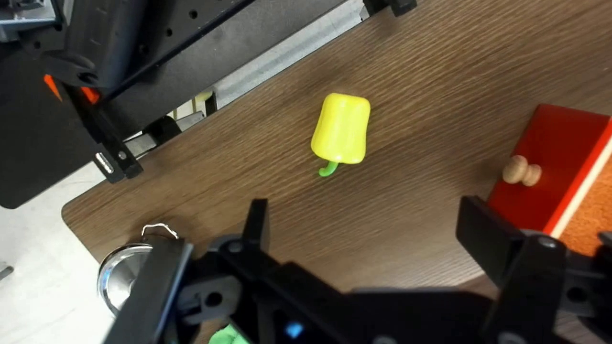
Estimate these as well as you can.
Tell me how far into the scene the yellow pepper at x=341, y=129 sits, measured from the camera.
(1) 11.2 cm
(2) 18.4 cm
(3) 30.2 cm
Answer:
3
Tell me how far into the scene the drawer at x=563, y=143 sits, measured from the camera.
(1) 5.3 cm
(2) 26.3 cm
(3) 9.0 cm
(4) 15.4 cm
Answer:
2
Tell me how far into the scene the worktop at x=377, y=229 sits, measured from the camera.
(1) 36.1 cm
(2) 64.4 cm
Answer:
1
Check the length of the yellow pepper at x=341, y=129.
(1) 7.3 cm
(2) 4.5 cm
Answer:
1
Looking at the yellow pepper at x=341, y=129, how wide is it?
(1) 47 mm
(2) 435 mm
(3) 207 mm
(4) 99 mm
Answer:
1
